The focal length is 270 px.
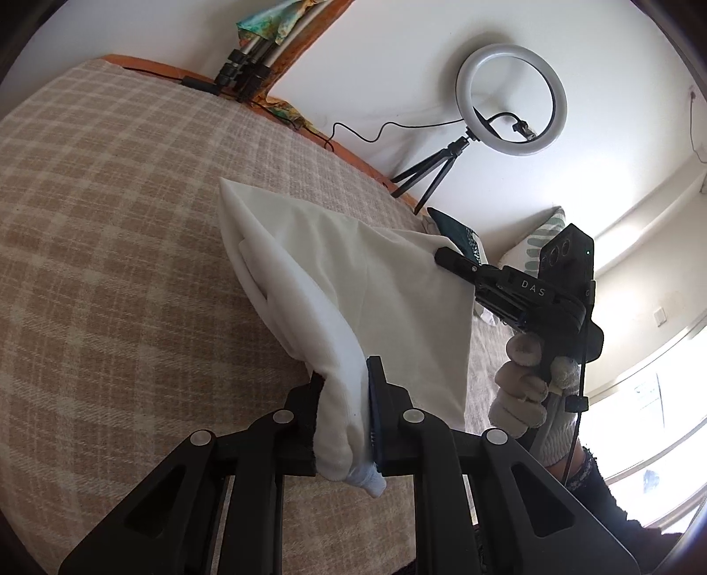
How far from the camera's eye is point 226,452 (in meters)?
0.063

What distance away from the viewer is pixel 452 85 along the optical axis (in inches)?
15.67

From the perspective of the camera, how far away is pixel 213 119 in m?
0.263

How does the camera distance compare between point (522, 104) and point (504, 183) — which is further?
point (504, 183)

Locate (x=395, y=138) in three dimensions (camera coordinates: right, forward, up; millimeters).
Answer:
(100, 511, 334)

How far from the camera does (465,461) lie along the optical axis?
63mm

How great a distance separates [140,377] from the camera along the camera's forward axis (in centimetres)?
11.1

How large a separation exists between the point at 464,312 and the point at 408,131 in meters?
0.456

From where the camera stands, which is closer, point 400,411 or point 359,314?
point 400,411

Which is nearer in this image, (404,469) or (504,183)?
(404,469)

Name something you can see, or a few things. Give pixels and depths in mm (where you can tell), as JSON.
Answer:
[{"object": "checked beige blanket", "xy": [111, 243]}, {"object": "small white garment", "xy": [354, 288], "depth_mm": 187}, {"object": "black tripod", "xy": [450, 152], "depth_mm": 482}]

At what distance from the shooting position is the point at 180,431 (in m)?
0.112

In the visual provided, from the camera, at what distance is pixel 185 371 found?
131 millimetres

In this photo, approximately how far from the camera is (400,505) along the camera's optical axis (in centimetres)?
17.7

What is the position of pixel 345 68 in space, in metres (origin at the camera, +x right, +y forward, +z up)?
(-0.005, 0.361, 0.399)

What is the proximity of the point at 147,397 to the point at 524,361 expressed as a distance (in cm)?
27.7

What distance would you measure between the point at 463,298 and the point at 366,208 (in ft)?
0.793

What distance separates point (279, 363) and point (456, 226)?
49.7cm
